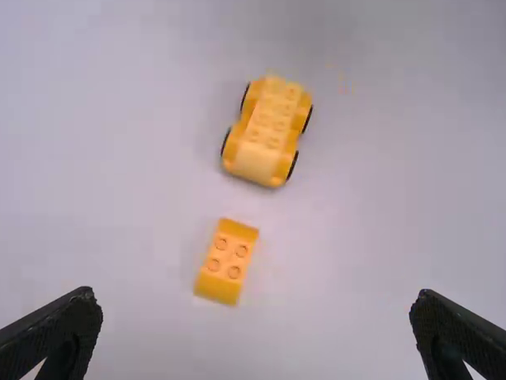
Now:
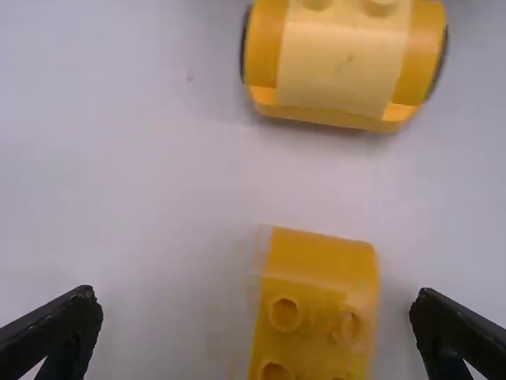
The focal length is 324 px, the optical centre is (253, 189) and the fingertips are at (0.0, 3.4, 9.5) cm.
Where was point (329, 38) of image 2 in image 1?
[254, 151]
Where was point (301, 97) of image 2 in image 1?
[242, 167]
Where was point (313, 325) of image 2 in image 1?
[231, 248]
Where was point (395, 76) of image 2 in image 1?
[274, 167]
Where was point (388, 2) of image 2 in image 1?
[276, 145]
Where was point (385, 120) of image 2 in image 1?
[271, 182]
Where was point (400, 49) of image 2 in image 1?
[277, 158]
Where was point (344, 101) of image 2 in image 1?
[256, 172]
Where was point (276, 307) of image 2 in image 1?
[219, 241]
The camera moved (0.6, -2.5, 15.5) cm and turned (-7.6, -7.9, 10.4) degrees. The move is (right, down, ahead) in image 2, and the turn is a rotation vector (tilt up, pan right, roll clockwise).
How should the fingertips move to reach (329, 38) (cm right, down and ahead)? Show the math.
In image 1: (254, 151)
Lens distortion: small
With the camera's turn undone = (254, 151) rotated by (7.6, 7.9, -10.4) degrees = (288, 102)
Disparity in y = 102 − 38 = 64 px
Pixels from centre = 102 − 189 = -87 px
Depth = (focal length × move down − pixels from centre × move ahead) / disparity = (324 × (-2.5) − (-87) × 15.5) / 64 = (-810 − (-1348.5)) / 64 = 538.5 / 64 = 8.4 cm
Right of the camera = (x − centre x) × depth / focal length = (329 − 253) × 8.4 / 324 = 2.0 cm
Down from the camera = (y − centre y) × depth / focal length = (38 − 189) × 8.4 / 324 = -3.9 cm
From the fingertips = (right, down, depth) − fingertips = (2.0, -3.9, 8.4) − (0.0, 3.4, 9.5) = (2.0, -7.3, -1.1) cm
Between the fingers? no
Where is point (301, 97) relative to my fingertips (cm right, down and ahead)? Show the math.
In image 1: (242, 167)
Lens distortion: small
With the camera's turn undone = (242, 167) rotated by (7.6, 7.9, -10.4) degrees = (279, 121)
Disparity in y = 121 − 97 = 24 px
Pixels from centre = 121 − 189 = -68 px
Depth = (focal length × move down − pixels from centre × move ahead) / disparity = (324 × (-2.5) − (-68) × 15.5) / 24 = (-810 − (-1054)) / 24 = 244 / 24 = 10.2 cm
Right of the camera = (x − centre x) × depth / focal length = (301 − 253) × 10.2 / 324 = 1.5 cm
Down from the camera = (y − centre y) × depth / focal length = (97 − 189) × 10.2 / 324 = -2.9 cm
From the fingertips = (right, down, depth) − fingertips = (1.5, -2.9, 10.2) − (0.0, 3.4, 9.5) = (1.5, -6.3, 0.7) cm
Between the fingers? no
